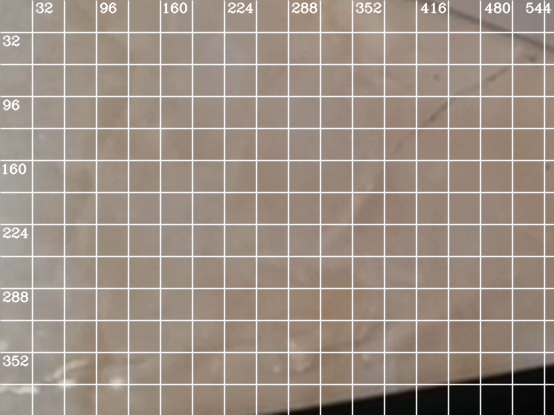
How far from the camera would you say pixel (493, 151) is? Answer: 0.229 metres
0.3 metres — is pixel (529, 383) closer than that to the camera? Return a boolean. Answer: true
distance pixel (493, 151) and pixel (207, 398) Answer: 0.087 metres
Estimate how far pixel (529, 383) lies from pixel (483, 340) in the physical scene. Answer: 0.021 metres
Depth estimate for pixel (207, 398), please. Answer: 0.215 metres
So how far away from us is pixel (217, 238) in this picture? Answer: 0.225 metres
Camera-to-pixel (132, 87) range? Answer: 0.237 metres
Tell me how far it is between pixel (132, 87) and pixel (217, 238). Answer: 0.043 metres
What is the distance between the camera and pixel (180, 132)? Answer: 0.233 metres
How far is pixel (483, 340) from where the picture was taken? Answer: 0.216 metres
